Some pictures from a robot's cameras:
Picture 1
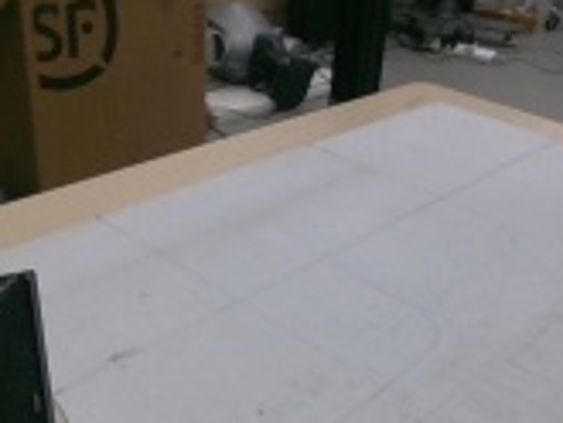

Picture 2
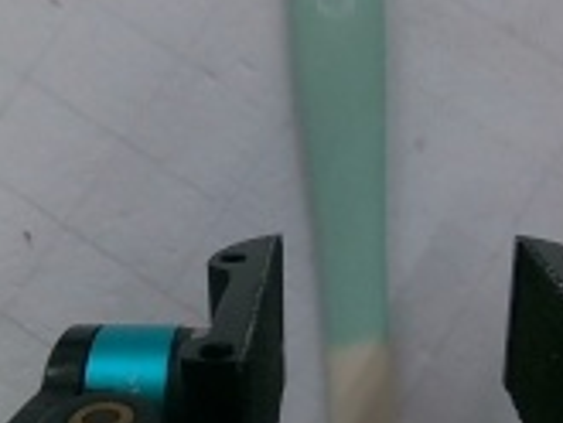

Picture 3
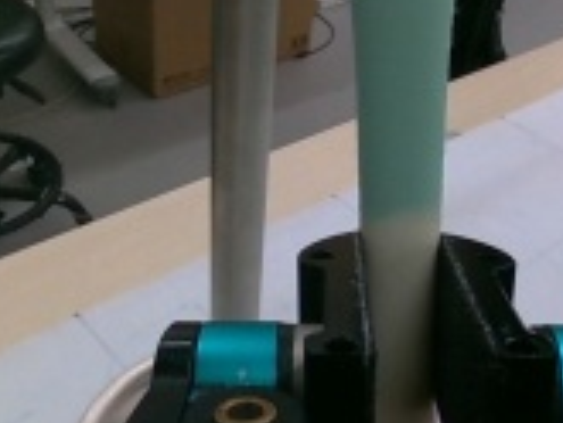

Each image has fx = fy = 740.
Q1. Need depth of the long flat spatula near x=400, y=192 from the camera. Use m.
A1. About 0.1 meters

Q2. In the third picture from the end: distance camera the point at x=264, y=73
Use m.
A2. About 2.7 meters

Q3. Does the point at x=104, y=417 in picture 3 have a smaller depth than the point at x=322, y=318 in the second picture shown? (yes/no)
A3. No

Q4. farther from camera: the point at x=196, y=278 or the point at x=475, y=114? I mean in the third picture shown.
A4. The point at x=475, y=114

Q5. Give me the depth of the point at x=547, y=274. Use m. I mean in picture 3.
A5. About 0.5 meters

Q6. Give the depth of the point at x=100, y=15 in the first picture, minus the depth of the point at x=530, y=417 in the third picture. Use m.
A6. 1.7 meters

